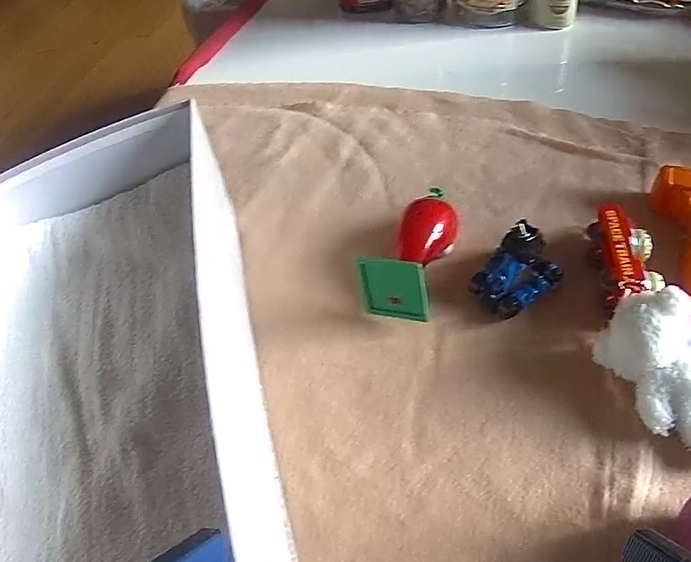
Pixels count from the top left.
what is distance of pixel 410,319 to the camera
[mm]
approximately 398 mm
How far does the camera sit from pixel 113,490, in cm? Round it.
approximately 32 cm
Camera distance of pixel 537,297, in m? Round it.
approximately 0.40 m
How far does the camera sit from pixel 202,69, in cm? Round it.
approximately 68 cm
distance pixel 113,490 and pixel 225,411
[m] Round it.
approximately 0.12 m
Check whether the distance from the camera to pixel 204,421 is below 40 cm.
yes
